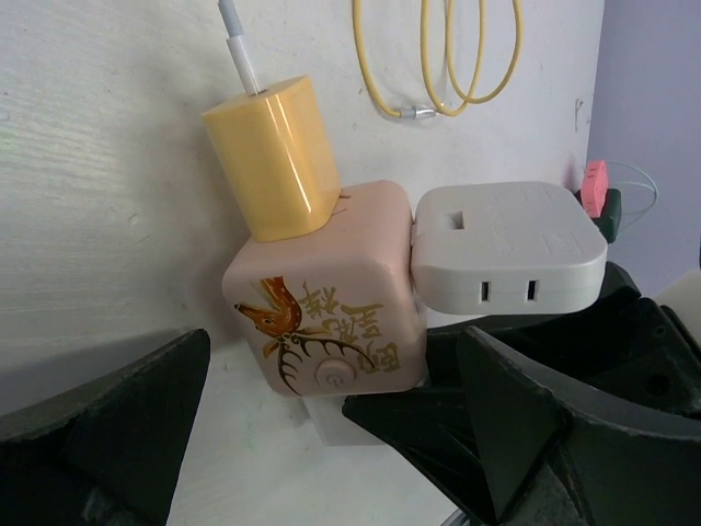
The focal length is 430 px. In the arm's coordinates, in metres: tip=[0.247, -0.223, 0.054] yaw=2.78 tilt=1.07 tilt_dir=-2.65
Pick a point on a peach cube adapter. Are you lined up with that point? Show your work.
Peach cube adapter: at (330, 318)
Going straight down, the gripper lands at: (334, 337)
Offset right in the picture ≈ -0.015 m
Offset up in the picture ≈ 0.011 m
Picture right, in the arm's axes = (cos(yaw), sin(yaw)) = (cos(2.78), sin(2.78)) = (-0.935, 0.354)
Picture up, in the arm's axes = (-sin(yaw), cos(yaw)) = (-0.354, -0.935)
Move = offset right × picture right + offset up × picture up = -0.015 × (-0.935, 0.354) + 0.011 × (-0.354, -0.935) = (0.010, -0.016) m
New position = tip + move = (0.247, -0.223) + (0.010, -0.016) = (0.257, -0.239) m
Length of the move = √(0.010² + (-0.016)²) = 0.019 m
Lined up (within 0.02 m)? 0.019 < 0.02, so yes
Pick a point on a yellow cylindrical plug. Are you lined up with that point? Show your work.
Yellow cylindrical plug: at (275, 153)
Going straight down, the gripper lands at: (334, 337)
Offset right in the picture ≈ -0.028 m
Offset up in the picture ≈ 0.059 m
Picture right, in the arm's axes = (cos(yaw), sin(yaw)) = (cos(2.78), sin(2.78)) = (-0.935, 0.354)
Picture up, in the arm's axes = (-sin(yaw), cos(yaw)) = (-0.354, -0.935)
Move = offset right × picture right + offset up × picture up = -0.028 × (-0.935, 0.354) + 0.059 × (-0.354, -0.935) = (0.005, -0.065) m
New position = tip + move = (0.247, -0.223) + (0.005, -0.065) = (0.252, -0.288) m
Length of the move = √(0.005² + (-0.065)²) = 0.065 m
Lined up (within 0.02 m)? 0.065 ≥ 0.02, so no
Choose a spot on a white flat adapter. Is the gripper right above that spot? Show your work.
White flat adapter: at (509, 247)
Going straight down, the gripper lands at: (334, 337)
Offset right in the picture ≈ 0.014 m
Offset up in the picture ≈ 0.034 m
Picture right, in the arm's axes = (cos(yaw), sin(yaw)) = (cos(2.78), sin(2.78)) = (-0.935, 0.354)
Picture up, in the arm's axes = (-sin(yaw), cos(yaw)) = (-0.354, -0.935)
Move = offset right × picture right + offset up × picture up = 0.014 × (-0.935, 0.354) + 0.034 × (-0.354, -0.935) = (-0.025, -0.027) m
New position = tip + move = (0.247, -0.223) + (-0.025, -0.027) = (0.222, -0.250) m
Length of the move = √((-0.025)² + (-0.027)²) = 0.037 m
Lined up (within 0.02 m)? 0.037 ≥ 0.02, so no
